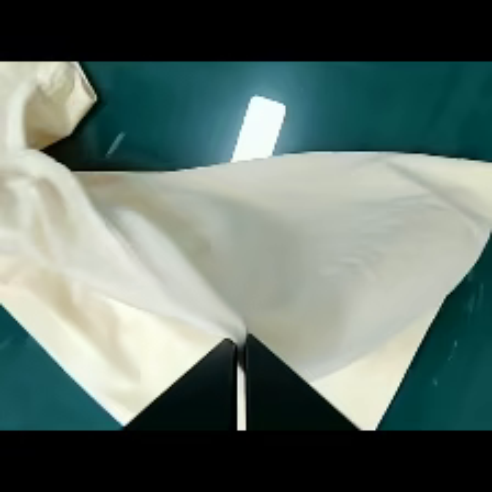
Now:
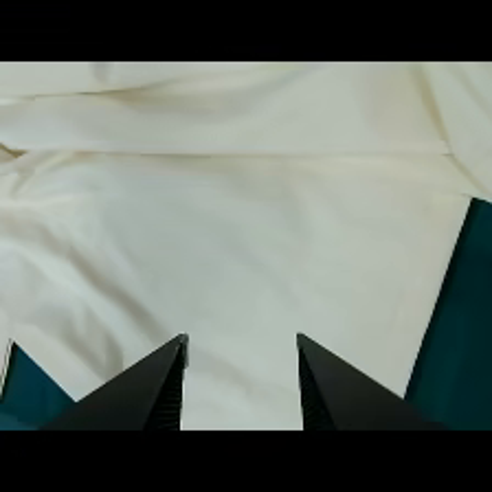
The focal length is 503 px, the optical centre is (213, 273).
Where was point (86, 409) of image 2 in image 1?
on the gripper
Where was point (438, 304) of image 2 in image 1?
[443, 307]
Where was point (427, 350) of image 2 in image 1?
[426, 345]
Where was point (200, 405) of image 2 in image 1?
hidden
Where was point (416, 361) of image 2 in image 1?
[414, 353]
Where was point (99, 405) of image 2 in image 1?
on the gripper
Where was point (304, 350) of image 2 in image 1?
on the gripper
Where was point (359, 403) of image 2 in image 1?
on the gripper
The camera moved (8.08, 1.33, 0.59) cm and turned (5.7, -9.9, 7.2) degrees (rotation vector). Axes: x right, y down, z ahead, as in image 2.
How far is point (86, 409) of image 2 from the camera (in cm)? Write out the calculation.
In image 1: it moves with the camera, so can't triangulate
Estimated depth ≈ 11.2 cm
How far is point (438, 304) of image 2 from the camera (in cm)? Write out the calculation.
In image 1: (443, 307)
Lens distortion: small
With the camera's turn undone = (443, 307) rotated by (-5.7, 9.9, -7.2) degrees = (567, 325)
Parallax in x = 567 - 438 = 129 px
Pixels from centre = 567 - 213 = 354 px
Depth = (focal length * move right - pixels from centre * move ahead) / parallax = (503 * 8.08 - 354 * 0.59) / 129 = (4064.24 - 208.86) / 129 = 3855.38 / 129 = 29.9 cm
